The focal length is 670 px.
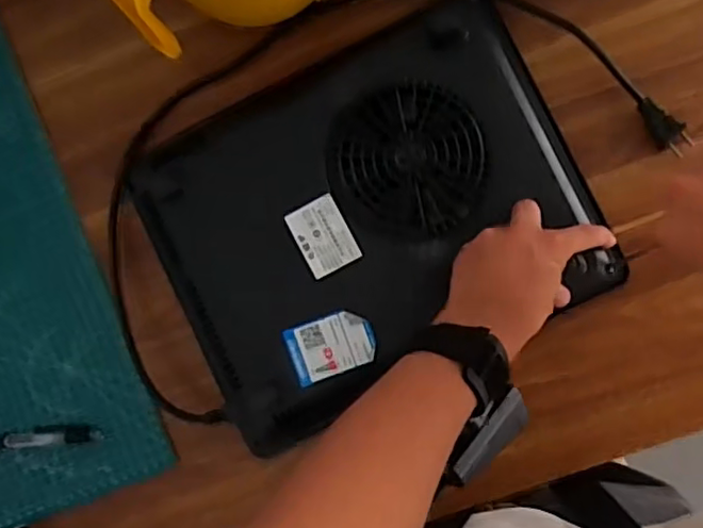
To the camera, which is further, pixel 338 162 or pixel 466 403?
pixel 338 162

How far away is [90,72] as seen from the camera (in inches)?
25.22

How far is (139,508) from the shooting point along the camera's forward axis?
2.041 feet

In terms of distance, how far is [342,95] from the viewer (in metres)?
0.543

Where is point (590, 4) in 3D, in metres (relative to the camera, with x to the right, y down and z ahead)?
(0.202, -0.219, 0.549)

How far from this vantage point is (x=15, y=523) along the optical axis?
637 millimetres

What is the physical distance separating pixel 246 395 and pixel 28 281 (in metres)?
0.250

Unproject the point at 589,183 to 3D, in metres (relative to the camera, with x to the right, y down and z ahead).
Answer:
(0.195, -0.066, 0.531)

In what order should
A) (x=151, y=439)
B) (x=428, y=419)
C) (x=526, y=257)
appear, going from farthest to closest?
(x=151, y=439)
(x=526, y=257)
(x=428, y=419)

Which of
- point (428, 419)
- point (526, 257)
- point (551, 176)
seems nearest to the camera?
point (428, 419)

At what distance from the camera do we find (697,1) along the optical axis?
524 mm

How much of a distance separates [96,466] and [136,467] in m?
0.038

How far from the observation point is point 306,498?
11.35 inches

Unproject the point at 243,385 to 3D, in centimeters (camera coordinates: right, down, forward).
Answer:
(-8.1, 9.4, 53.4)

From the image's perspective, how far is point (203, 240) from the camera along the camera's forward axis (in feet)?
1.766

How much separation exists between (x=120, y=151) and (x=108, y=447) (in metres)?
0.261

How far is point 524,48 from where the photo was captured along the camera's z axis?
549 millimetres

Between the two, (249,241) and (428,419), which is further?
(249,241)

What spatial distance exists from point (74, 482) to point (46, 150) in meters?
0.298

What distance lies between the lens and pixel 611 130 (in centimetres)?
53.2

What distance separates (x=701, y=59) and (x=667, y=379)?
26.5 centimetres

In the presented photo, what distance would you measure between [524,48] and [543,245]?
0.198 meters

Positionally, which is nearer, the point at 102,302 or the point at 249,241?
the point at 249,241
